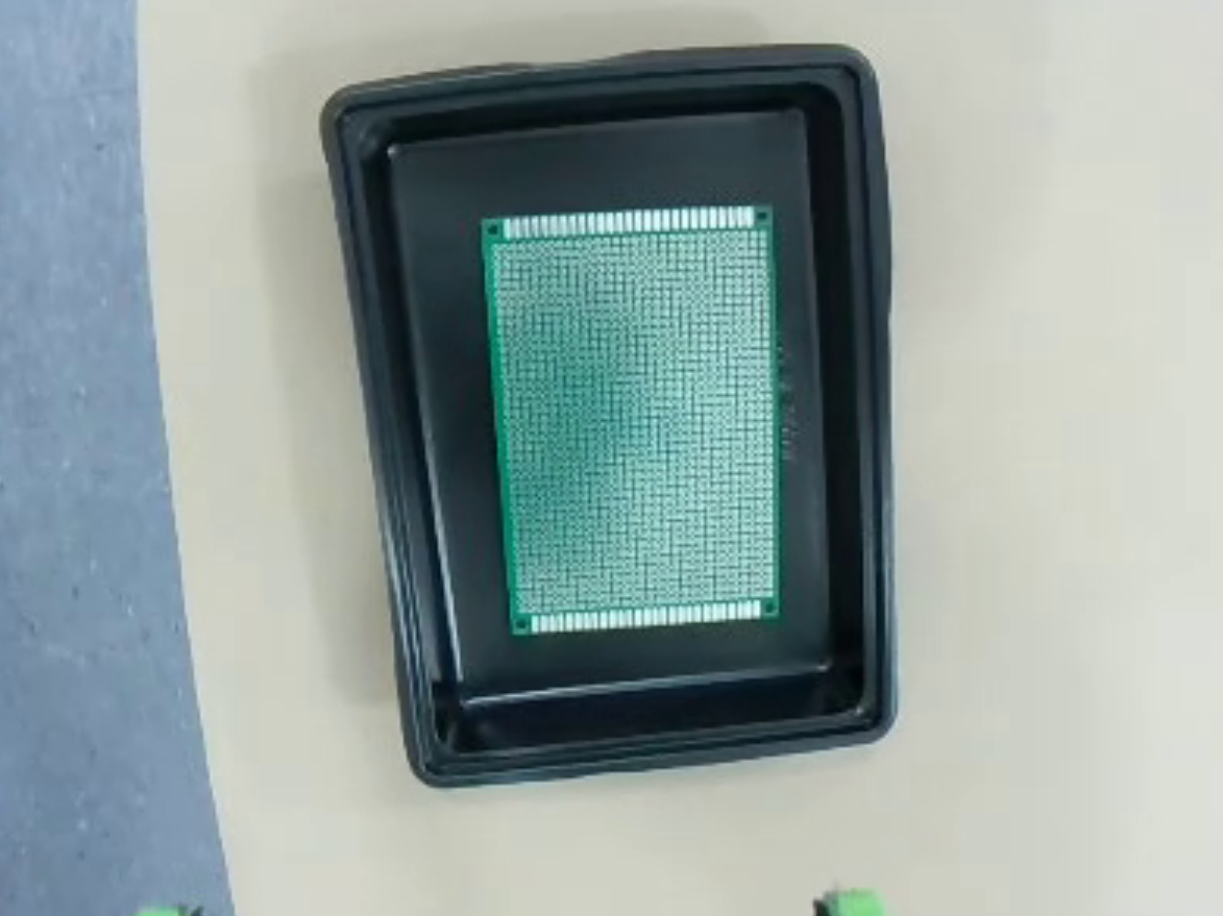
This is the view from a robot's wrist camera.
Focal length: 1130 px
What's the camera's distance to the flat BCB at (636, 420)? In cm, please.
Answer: 31.1 centimetres.
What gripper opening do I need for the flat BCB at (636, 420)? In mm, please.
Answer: About 80 millimetres, judging by the image.
